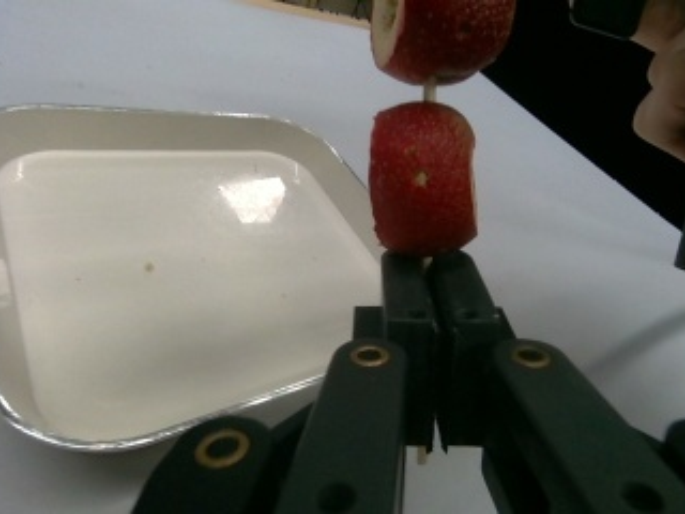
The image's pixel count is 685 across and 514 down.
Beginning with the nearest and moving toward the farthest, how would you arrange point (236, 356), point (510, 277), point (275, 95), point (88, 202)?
point (236, 356) → point (88, 202) → point (510, 277) → point (275, 95)

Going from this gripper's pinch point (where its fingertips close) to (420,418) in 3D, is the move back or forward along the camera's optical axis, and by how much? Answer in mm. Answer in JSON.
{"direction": "back", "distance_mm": 33}

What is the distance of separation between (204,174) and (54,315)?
0.315 feet

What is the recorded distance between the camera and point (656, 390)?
8.58 inches

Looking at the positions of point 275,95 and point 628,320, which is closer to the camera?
point 628,320

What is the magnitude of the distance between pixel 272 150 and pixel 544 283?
168 millimetres

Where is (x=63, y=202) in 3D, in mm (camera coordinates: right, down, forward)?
(-105, -21, 182)

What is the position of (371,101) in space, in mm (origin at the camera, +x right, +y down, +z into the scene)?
(23, -122, 363)

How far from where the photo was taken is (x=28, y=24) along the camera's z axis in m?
0.272

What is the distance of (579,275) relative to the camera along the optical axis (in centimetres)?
27.6

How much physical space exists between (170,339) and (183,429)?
0.052 m

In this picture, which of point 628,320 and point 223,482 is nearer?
point 223,482

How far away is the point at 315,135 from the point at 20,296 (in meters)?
0.153

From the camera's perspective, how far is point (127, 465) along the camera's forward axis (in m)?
0.125

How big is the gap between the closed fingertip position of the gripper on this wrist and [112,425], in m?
0.090

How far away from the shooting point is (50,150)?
19.8 centimetres

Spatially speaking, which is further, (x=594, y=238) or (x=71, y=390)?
(x=594, y=238)

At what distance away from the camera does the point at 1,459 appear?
0.388ft

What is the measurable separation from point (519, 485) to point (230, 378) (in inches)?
4.13

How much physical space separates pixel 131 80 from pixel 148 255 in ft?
0.461

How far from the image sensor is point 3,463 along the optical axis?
11.8cm

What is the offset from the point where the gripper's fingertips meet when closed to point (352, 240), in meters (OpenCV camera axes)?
(-0.013, -0.015, 0.110)

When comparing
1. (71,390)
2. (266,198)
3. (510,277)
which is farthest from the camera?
(510,277)

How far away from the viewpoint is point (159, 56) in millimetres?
298

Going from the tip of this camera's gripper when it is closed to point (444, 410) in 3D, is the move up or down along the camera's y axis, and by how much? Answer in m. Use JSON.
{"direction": "down", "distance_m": 0.019}

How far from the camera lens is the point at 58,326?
0.478 ft

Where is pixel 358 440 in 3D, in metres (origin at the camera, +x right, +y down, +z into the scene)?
(0.002, 0.022, 0.056)
